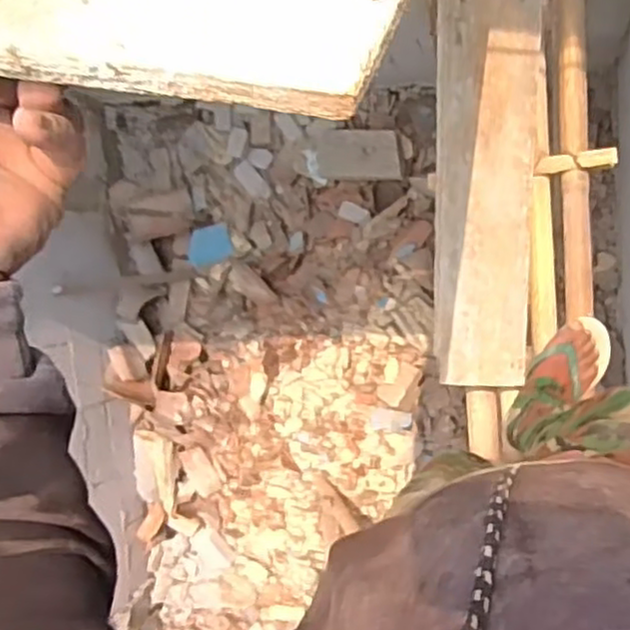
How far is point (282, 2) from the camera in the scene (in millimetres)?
377

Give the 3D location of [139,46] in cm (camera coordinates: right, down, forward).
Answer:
(-6.8, -11.2, 33.4)

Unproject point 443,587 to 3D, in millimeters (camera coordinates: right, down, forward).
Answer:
(58, 121, 297)

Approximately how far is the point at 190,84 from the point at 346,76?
0.213 ft

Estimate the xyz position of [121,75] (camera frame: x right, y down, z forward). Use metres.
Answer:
(-0.074, -0.097, 0.327)

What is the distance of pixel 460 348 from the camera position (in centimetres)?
130.3

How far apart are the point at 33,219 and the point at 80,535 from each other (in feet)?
0.512

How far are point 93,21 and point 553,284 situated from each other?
110.3 cm

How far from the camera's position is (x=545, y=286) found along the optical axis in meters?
1.303

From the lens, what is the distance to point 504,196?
1277 mm

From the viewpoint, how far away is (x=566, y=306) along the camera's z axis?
1290 millimetres

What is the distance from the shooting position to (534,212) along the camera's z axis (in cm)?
129.4

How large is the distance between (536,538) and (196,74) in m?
0.250

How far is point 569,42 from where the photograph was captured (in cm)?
125.8

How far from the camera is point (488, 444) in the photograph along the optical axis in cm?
135.3

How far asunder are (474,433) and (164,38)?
45.39 inches

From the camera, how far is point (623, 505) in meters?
0.327
